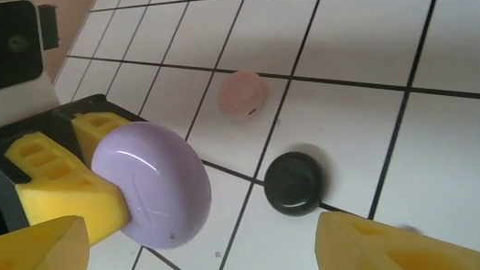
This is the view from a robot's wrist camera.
Query: Which one, the lilac case near x=153, y=183 or the closed black case near x=294, y=183, is farther from the gripper's fingertips?
Result: closed black case
Query: Would the closed pink case near x=241, y=95 be too far for the gripper if its fingertips can move just 0.2 m? True or false?
Result: True
